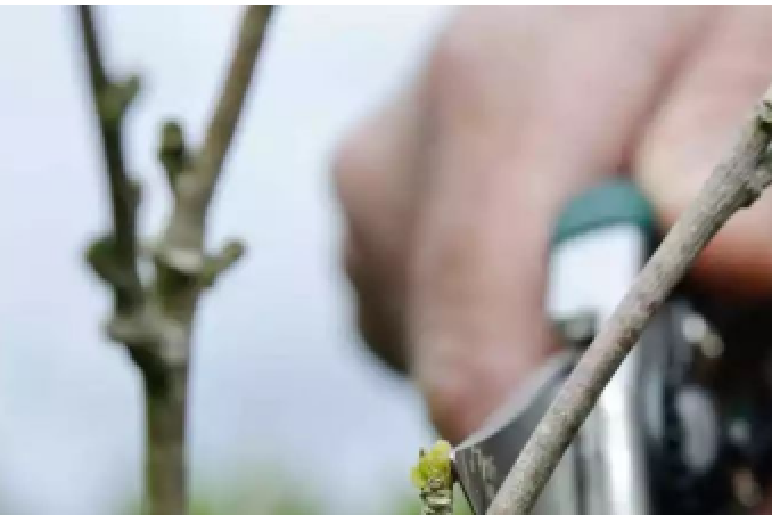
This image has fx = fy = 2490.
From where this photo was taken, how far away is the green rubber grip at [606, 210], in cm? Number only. 57.6
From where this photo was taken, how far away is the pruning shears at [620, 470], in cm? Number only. 48.6
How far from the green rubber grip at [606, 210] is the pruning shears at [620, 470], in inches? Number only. 4.2
